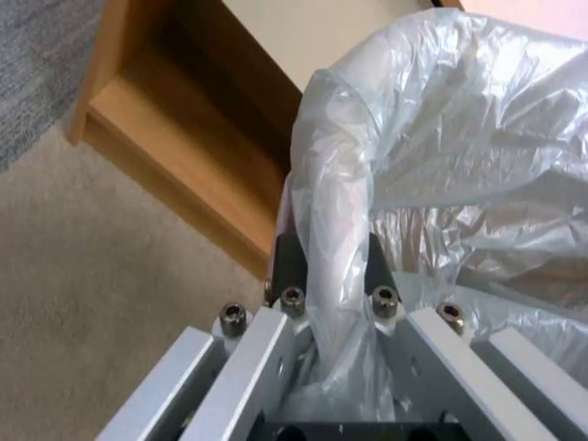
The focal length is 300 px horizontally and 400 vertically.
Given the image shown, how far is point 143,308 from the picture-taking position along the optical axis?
40.9 centimetres

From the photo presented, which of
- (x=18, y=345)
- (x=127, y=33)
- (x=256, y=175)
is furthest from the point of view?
(x=256, y=175)

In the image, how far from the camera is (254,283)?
56.2 cm

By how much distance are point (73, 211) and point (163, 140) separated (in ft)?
0.463

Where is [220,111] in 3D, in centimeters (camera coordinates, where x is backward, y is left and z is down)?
(-59.1, 14.5, -16.3)

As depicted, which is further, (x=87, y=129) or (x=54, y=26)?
(x=54, y=26)

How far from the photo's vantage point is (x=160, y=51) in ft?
1.767

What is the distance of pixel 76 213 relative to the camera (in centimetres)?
39.9

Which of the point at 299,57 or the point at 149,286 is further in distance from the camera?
the point at 149,286

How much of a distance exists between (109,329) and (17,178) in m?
0.181

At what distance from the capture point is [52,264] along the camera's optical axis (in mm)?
358

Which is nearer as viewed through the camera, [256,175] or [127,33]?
[127,33]

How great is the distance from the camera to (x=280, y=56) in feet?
1.103

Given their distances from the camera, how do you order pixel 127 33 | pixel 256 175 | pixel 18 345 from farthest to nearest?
pixel 256 175
pixel 127 33
pixel 18 345

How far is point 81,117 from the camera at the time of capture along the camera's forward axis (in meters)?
0.408

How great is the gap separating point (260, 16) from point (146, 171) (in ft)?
0.862

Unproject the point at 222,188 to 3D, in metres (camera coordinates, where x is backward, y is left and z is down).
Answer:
(-0.509, 0.122, -0.042)

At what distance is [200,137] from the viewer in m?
0.521

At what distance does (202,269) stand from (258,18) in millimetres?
308

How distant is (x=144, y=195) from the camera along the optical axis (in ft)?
1.566

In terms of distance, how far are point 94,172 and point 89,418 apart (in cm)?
25.2

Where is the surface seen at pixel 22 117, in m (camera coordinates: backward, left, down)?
(-0.403, 0.368, -0.106)

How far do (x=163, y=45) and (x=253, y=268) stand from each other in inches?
13.87
